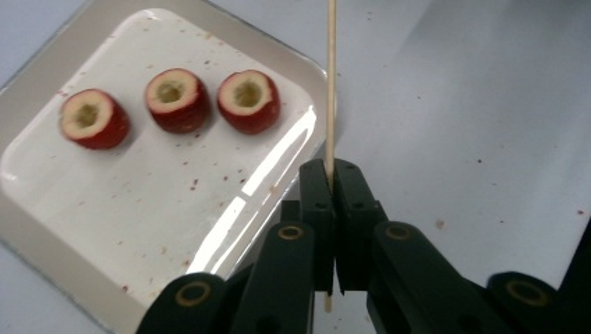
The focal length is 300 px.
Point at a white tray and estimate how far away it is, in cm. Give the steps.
Location: (41, 230)
Edge pixels: (41, 271), (248, 27)
Size in the image = √((248 − 41)² + (271 − 27)²) = 320 px
Actual size ≈ 15.0 cm
Depth = focal length × actual size ÷ size in the image = 300 × 15.0 ÷ 320 = 14.1 cm
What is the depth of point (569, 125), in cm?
15.6
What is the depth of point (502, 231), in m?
0.144
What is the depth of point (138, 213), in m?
0.150
